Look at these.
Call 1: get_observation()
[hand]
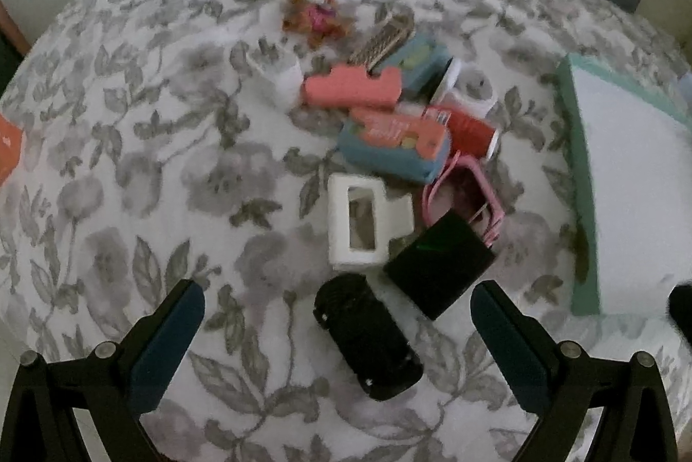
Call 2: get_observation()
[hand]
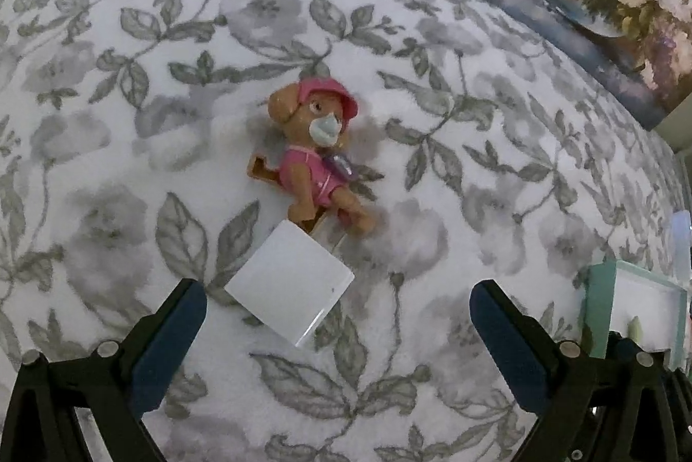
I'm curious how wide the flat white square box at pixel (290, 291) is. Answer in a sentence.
To grasp the flat white square box at pixel (290, 291), the gripper must open about 4.1 centimeters.
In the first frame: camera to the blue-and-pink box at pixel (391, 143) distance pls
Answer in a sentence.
The range from the camera to the blue-and-pink box at pixel (391, 143) is 19.4 centimeters.
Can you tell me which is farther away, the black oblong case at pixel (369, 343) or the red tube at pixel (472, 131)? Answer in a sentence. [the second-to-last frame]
Of the black oblong case at pixel (369, 343) and the red tube at pixel (472, 131), the one farther from the camera is the red tube.
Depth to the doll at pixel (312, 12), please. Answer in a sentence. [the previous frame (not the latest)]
Looking through the camera, the doll at pixel (312, 12) is about 24.5 centimeters away.
